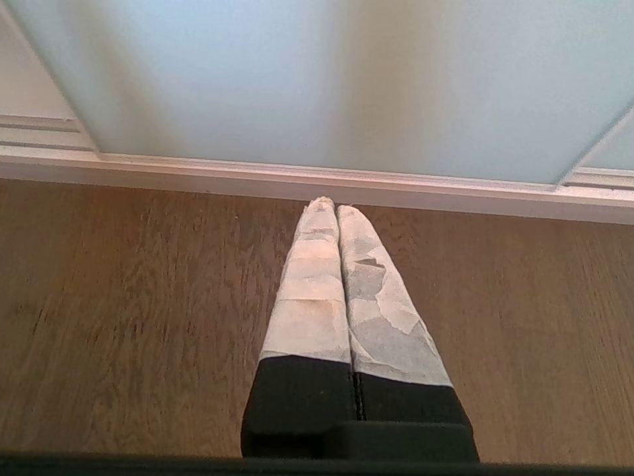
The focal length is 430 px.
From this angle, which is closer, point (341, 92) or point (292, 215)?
point (341, 92)

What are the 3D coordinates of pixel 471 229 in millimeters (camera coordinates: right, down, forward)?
(299, -16, 839)

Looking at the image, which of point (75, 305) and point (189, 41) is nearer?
point (189, 41)

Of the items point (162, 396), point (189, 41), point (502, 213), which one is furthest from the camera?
point (502, 213)

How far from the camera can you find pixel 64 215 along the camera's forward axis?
79.2cm

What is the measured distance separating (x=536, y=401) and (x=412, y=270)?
29.5 centimetres

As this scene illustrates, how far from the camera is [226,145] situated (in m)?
0.72

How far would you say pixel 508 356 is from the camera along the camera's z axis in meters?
0.75

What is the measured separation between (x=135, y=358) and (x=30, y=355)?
0.575 feet

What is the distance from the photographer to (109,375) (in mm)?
677

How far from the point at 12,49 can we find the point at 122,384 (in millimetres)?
737

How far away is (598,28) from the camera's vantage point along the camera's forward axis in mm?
497

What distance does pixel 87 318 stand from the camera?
2.344 feet

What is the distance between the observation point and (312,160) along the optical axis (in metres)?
0.75

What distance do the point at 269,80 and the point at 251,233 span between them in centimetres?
30.7

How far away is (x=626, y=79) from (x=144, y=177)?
2.523ft

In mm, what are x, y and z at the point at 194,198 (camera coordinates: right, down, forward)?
(-242, -78, 827)

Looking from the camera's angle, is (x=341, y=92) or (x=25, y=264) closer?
(x=341, y=92)

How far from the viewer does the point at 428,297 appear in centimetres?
77.8

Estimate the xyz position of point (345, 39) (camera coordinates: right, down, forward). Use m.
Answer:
(0.035, -0.242, 0.521)

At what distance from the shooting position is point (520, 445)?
691mm

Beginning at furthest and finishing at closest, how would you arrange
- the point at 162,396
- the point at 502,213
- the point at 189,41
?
1. the point at 502,213
2. the point at 162,396
3. the point at 189,41

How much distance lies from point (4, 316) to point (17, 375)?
0.11 meters
